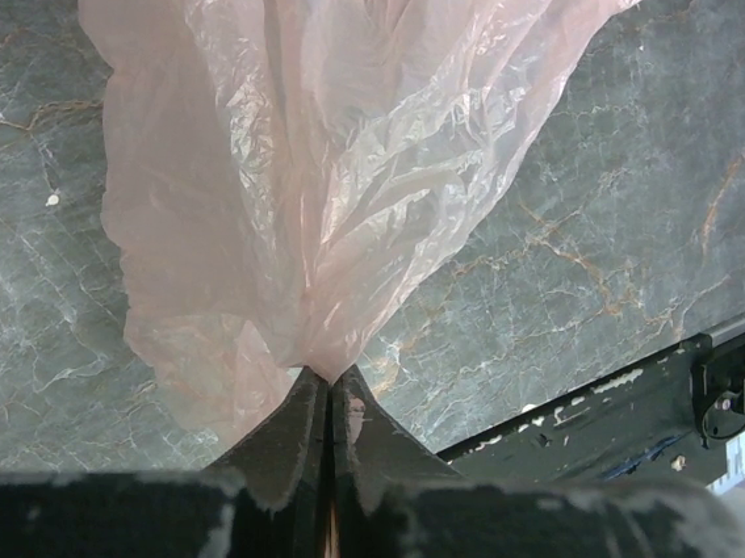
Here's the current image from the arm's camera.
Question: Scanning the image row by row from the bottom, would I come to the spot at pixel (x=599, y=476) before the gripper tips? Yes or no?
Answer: Yes

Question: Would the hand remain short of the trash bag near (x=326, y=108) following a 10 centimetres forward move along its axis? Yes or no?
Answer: No

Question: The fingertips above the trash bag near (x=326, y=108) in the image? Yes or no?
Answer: No

